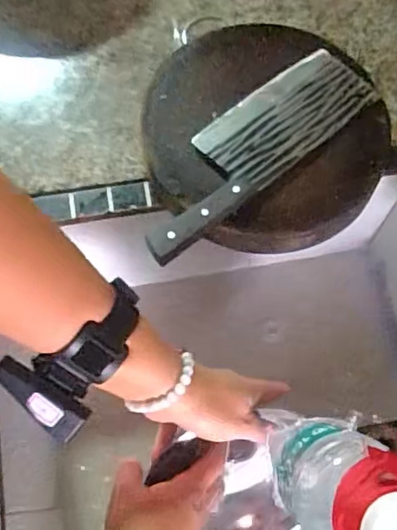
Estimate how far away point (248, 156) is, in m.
0.551
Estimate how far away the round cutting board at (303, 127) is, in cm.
59.7
